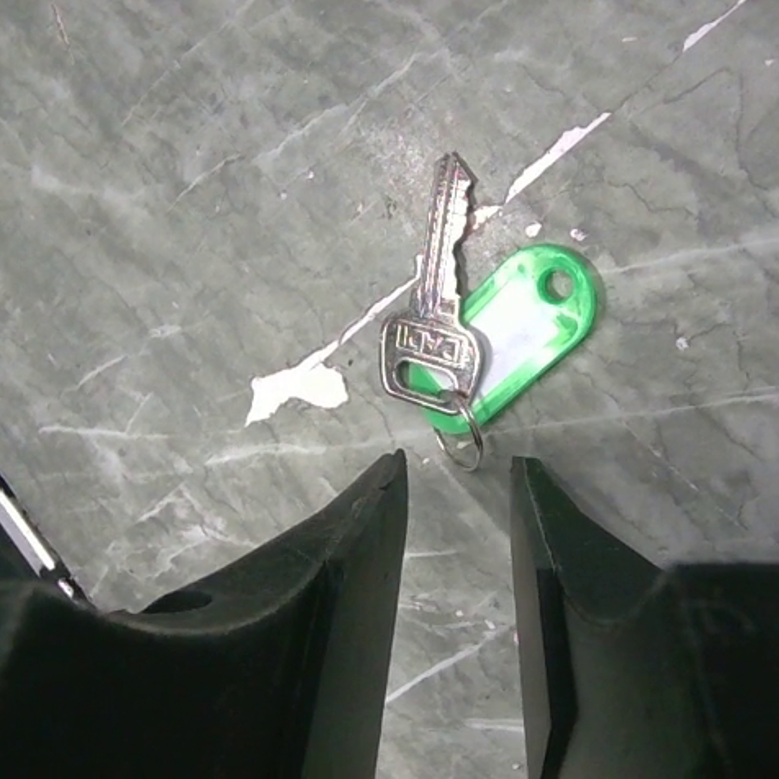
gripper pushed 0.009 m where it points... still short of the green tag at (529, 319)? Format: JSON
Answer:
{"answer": true}
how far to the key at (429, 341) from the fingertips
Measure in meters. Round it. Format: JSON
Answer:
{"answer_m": 0.03}
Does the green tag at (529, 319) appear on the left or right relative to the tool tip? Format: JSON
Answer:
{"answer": "right"}
